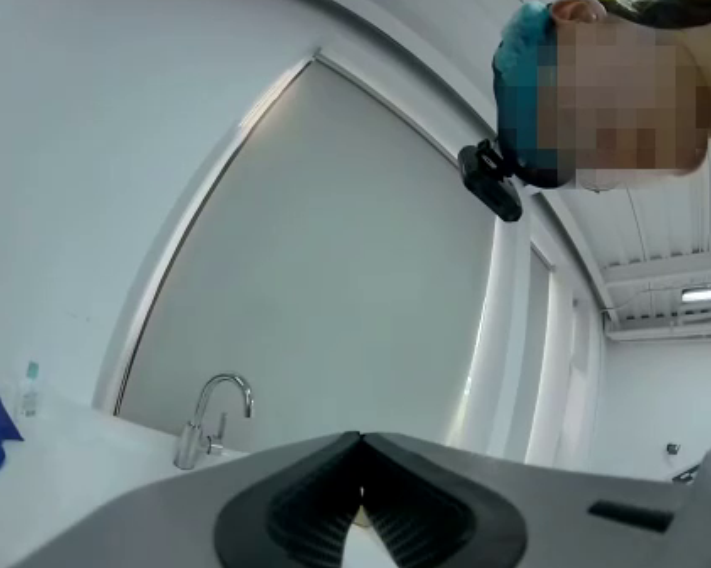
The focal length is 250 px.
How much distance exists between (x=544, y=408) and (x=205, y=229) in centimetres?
266.3

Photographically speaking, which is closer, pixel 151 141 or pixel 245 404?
pixel 245 404

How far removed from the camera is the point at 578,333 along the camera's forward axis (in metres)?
2.45

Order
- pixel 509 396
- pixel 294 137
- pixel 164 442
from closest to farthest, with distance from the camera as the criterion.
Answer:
1. pixel 164 442
2. pixel 294 137
3. pixel 509 396

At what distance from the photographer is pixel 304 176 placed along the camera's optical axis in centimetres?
101.8

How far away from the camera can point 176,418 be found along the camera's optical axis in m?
0.63

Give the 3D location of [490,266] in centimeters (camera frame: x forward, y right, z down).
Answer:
(163.3, 92.5, -13.6)

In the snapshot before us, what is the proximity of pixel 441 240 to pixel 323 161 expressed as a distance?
755 millimetres

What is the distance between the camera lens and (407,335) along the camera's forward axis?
45.54 inches

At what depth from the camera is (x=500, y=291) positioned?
151.7 cm

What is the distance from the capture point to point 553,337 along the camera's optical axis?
1.98 metres

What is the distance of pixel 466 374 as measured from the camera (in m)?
1.35

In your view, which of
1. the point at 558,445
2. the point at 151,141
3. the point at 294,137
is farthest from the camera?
the point at 558,445

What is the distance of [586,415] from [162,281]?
3.81 m

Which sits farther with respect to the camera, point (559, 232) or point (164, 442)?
point (559, 232)

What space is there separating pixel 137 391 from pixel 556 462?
3.56 m

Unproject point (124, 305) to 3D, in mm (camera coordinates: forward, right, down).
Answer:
(506, -573, 38)

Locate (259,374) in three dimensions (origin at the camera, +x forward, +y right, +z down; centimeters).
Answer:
(79.6, -32.7, 30.1)

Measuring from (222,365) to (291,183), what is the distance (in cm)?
72.5

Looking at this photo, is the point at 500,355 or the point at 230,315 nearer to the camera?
the point at 230,315

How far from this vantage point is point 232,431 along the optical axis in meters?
0.71

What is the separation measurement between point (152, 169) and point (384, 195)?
3.115 feet

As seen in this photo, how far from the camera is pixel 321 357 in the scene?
0.92m
